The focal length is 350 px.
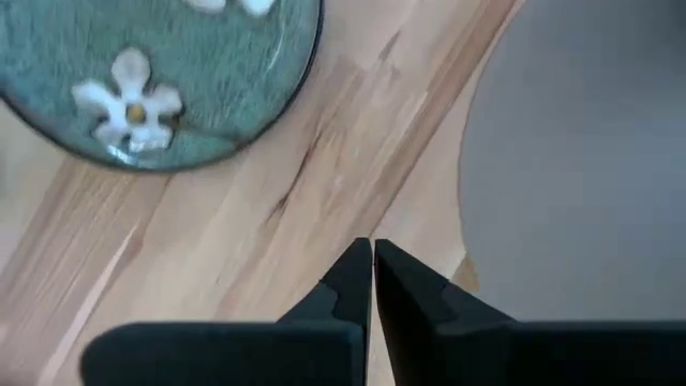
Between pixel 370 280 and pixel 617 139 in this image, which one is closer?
pixel 370 280

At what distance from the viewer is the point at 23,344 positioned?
0.832 feet

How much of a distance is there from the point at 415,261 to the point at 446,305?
23 mm

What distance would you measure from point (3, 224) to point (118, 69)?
13.9 cm

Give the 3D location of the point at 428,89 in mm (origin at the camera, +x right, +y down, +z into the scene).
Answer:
(59, -76, 247)

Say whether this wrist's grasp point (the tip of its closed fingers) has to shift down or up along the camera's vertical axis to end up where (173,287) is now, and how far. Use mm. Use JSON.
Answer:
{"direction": "down", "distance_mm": 49}

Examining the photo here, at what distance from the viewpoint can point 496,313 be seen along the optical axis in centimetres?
6.3

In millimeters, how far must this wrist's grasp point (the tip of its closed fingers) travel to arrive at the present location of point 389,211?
149

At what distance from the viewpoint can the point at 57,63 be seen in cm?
21.6

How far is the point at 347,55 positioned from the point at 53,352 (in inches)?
12.07

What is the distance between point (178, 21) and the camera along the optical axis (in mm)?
220

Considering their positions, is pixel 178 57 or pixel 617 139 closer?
pixel 178 57

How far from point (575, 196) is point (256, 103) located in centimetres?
24.5

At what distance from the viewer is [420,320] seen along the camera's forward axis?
64mm

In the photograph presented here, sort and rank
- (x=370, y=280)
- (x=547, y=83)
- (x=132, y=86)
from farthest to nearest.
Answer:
(x=547, y=83)
(x=132, y=86)
(x=370, y=280)

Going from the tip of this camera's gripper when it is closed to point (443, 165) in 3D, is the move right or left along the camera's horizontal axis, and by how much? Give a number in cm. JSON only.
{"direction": "right", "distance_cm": 6.1}

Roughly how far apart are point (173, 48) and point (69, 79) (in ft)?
0.22

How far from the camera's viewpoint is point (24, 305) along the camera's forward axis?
25.0cm

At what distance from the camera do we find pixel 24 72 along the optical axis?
0.692 feet

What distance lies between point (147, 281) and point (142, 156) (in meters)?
0.10

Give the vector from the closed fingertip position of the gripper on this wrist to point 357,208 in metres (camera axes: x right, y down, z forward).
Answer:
(-0.002, -0.010, 0.146)

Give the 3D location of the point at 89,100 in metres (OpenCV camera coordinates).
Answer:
(-0.165, -0.062, 0.221)

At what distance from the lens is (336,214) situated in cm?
25.5

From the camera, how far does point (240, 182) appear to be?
24.7cm

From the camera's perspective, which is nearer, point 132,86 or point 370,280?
point 370,280

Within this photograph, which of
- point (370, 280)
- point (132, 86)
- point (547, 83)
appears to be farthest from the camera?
point (547, 83)

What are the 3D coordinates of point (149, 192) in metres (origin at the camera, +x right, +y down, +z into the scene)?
(-0.139, -0.003, 0.244)
